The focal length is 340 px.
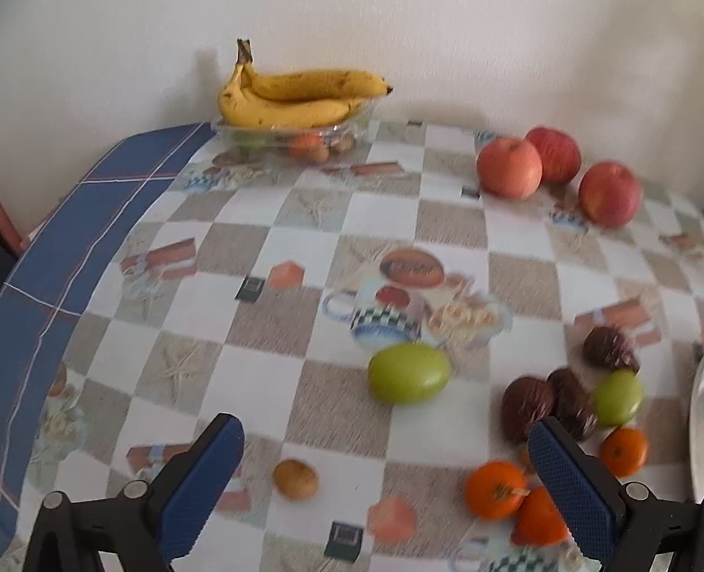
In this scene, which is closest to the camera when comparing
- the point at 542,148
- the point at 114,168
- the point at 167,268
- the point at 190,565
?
the point at 190,565

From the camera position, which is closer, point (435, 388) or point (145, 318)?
point (435, 388)

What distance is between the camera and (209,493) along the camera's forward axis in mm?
78

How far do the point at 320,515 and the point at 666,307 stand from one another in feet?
1.21

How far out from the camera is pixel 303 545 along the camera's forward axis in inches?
6.36

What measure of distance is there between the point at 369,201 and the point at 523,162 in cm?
16.6

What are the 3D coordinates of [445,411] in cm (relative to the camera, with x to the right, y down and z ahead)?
(6.2, 8.4, 21.2)

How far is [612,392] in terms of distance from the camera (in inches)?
6.98

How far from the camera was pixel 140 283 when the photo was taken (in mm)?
292

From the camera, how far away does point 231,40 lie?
39.9 cm

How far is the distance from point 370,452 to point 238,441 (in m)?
0.12

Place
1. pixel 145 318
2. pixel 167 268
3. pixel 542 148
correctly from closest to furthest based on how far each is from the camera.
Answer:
pixel 145 318
pixel 167 268
pixel 542 148

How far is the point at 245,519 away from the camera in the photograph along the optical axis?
0.17m

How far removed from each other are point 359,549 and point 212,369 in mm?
163

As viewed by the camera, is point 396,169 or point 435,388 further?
point 396,169

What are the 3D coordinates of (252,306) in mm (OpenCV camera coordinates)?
(-81, 16, 269)

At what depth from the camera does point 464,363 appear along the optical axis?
233 mm

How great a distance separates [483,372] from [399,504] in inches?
4.34

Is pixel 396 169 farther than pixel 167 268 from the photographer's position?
Yes

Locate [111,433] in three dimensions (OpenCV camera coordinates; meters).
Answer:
(-0.194, 0.109, 0.203)

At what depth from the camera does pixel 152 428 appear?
0.21 m

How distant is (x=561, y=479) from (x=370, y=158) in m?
0.39

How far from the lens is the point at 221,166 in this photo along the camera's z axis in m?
0.41
